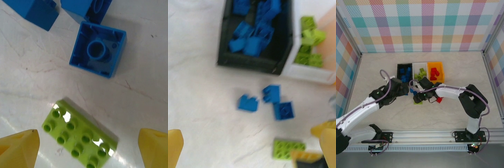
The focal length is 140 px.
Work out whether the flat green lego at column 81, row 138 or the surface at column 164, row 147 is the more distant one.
the flat green lego at column 81, row 138

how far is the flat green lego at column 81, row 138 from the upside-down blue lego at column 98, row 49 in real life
roughly 7 centimetres

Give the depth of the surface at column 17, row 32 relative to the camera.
roughly 14 centimetres

